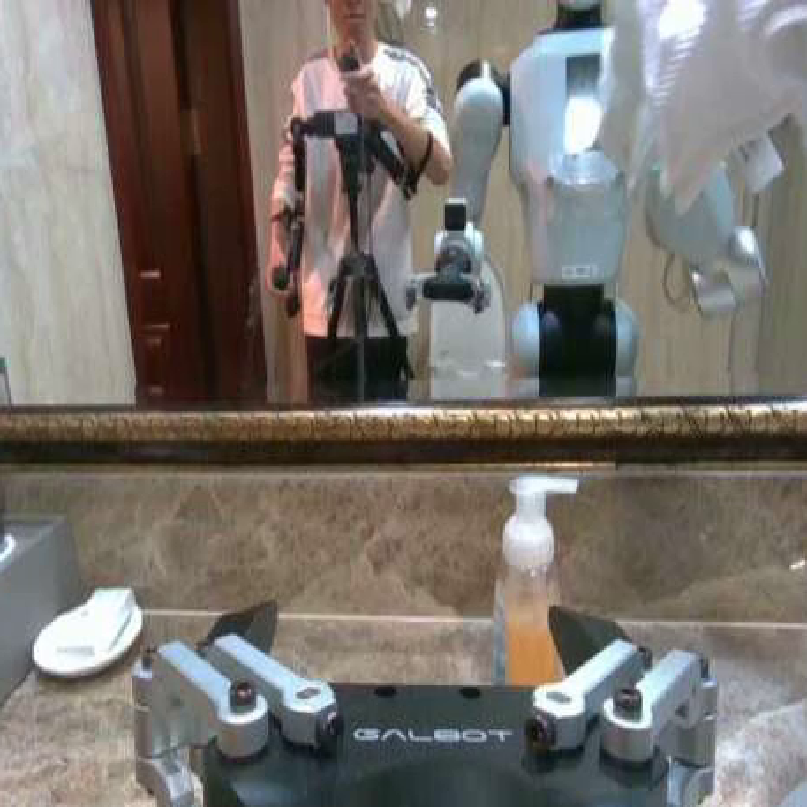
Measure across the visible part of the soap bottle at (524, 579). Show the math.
Actual size ≈ 4.7 cm
Edge pixels: (498, 578), (556, 582)
Size in the image = √((556 − 498)² + (582 − 578)²) = 58 px
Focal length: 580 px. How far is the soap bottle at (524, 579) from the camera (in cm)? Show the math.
Distance from the camera = focal length × actual size ÷ size in the image = 580 × 4.7 ÷ 58 = 47.0 cm
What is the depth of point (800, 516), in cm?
54.8
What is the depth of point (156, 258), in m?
1.896
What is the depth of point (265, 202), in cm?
193.4
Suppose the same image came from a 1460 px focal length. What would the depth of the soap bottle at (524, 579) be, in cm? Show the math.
Distance from the camera = focal length × actual size ÷ size in the image = 1460 × 4.7 ÷ 58 = 118.3 cm
